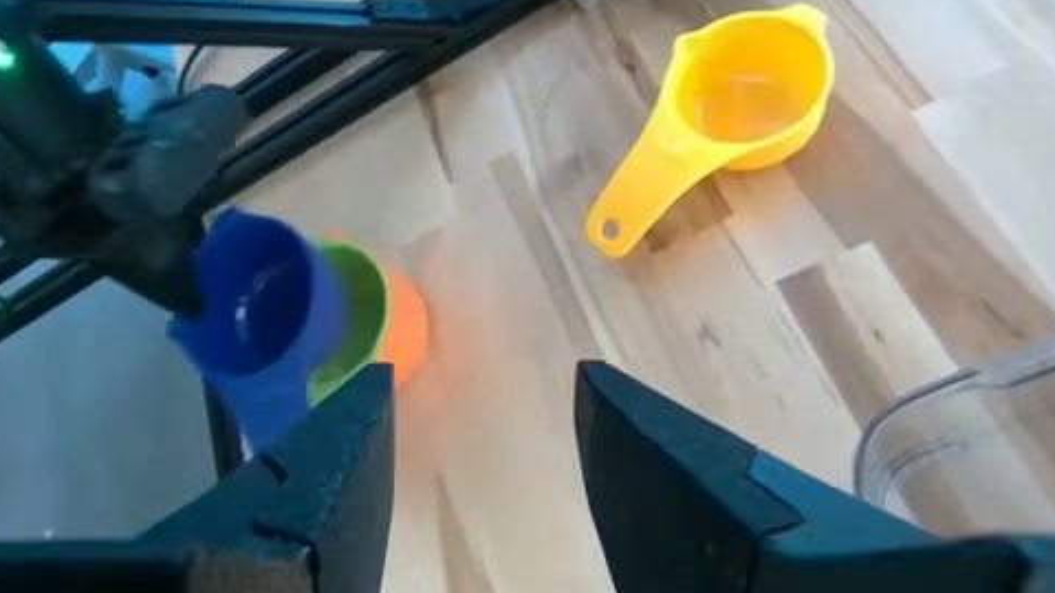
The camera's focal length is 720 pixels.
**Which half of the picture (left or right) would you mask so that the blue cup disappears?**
left

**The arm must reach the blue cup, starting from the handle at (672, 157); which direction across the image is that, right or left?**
left

